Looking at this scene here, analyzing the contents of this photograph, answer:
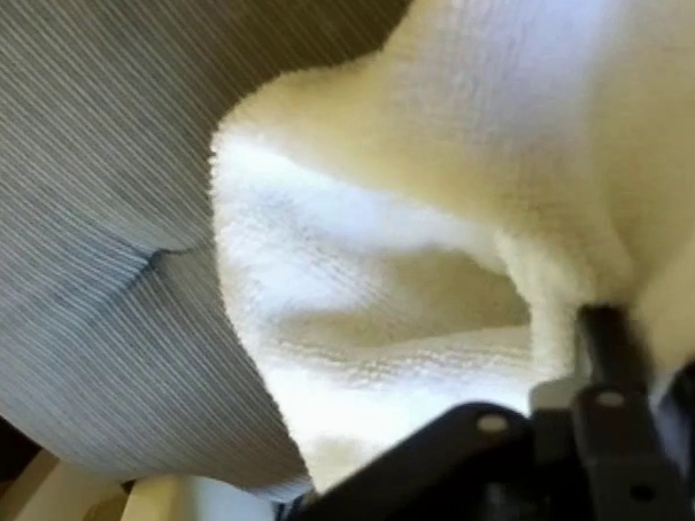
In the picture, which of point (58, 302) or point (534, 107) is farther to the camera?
point (58, 302)

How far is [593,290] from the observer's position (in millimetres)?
152

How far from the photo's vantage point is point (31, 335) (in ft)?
1.015

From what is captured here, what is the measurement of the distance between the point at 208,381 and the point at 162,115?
103mm

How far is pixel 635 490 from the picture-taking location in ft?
0.309

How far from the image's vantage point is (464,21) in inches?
5.63

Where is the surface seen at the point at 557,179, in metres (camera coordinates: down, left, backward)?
(-0.015, -0.038, -0.150)

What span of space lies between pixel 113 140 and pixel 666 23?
0.164 m

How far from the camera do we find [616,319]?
15.3 cm

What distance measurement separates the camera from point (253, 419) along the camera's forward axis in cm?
30.9

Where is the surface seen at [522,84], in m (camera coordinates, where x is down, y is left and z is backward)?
(-0.031, -0.031, -0.146)

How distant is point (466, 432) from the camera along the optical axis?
11.6cm

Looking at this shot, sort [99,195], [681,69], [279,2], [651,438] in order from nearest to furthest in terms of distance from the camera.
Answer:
[651,438]
[681,69]
[279,2]
[99,195]

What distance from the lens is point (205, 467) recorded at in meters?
0.333

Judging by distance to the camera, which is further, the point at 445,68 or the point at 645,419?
the point at 445,68

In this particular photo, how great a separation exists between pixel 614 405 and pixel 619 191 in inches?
1.83

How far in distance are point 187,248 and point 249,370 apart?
2.03 inches

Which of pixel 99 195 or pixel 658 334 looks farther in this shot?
pixel 99 195

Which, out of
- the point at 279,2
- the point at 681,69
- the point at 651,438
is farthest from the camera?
the point at 279,2

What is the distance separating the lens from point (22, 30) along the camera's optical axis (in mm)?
237

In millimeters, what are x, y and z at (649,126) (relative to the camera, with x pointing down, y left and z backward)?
(-24, -54, -146)

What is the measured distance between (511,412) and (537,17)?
68mm

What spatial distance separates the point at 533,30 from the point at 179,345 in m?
0.192
